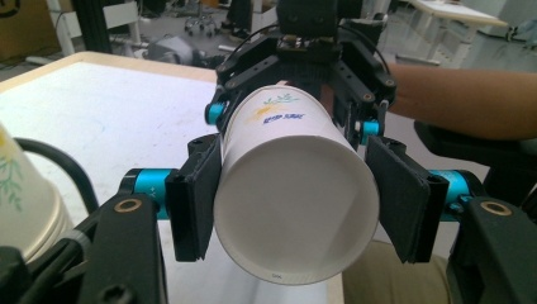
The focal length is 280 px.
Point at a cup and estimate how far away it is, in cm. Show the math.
Location: (296, 198)
Endpoints: (220, 239), (347, 144)
Span in the image = √((347 − 220)² + (239 − 144)²) = 159 px
Physical span ≈ 5.0 cm
Depth = focal length × physical span ÷ span in the image = 280 × 5.0 ÷ 159 = 8.8 cm
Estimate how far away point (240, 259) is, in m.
0.09
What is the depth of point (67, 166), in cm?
13.4
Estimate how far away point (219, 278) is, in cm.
22.6
